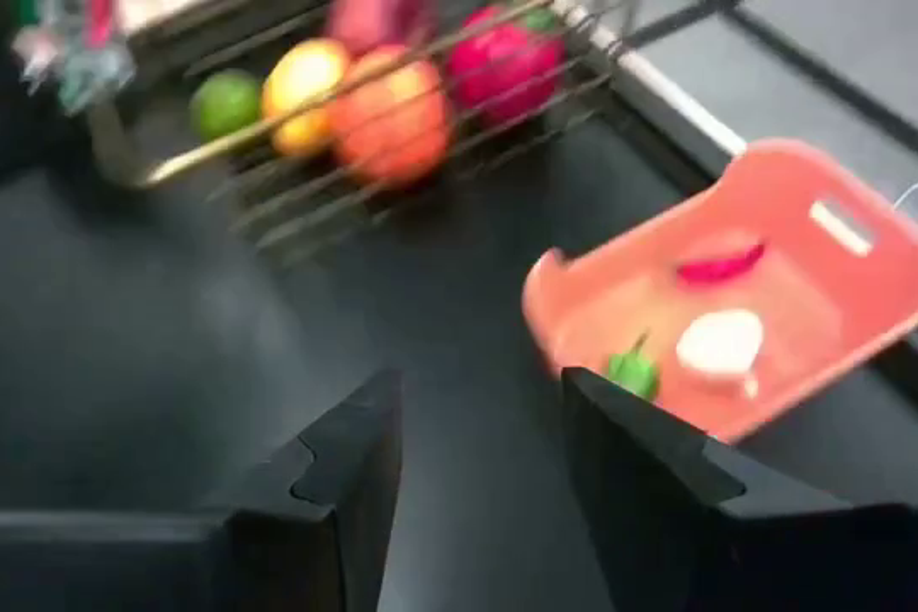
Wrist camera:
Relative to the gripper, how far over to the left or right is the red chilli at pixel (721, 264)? 0.134 m to the right.
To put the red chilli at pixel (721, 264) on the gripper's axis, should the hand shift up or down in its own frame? Down.
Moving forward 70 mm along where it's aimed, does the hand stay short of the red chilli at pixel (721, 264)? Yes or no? Yes.
